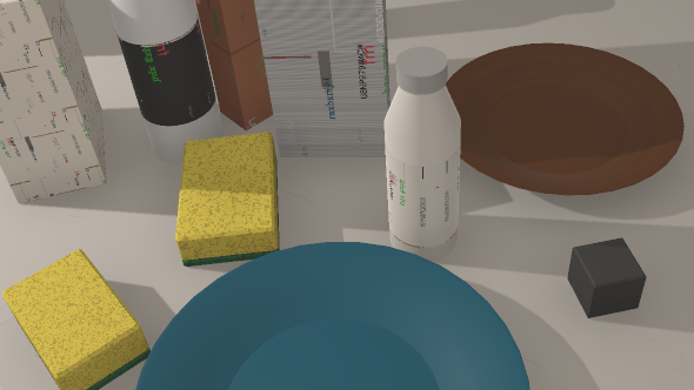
What's the camera depth reading for the cube at 606,277?
a: 50.0 cm
b: 26.4 cm
a: 50.0 cm
Estimate the distance from the camera to the bottle at 155,19.
a: 55.8 cm
b: 28.3 cm
a: 55.8 cm
How far is point 441,118 from where the picture was taken?
a: 48.4 cm
b: 11.8 cm
c: 23.9 cm
a: 48.4 cm
Quick one: depth of the box at 21,65?
a: 263.8 cm
b: 120.7 cm
c: 55.2 cm
d: 25.3 cm
c: 55.2 cm
From the bottle at 155,19, how far is the box at 21,65?
a: 9.6 cm
b: 3.2 cm
c: 16.8 cm
d: 5.5 cm
a: 9.6 cm
What distance separates point 49,7 from the cube at 606,277?
a: 41.2 cm
b: 65.5 cm
c: 25.9 cm
d: 104.2 cm
a: 41.2 cm
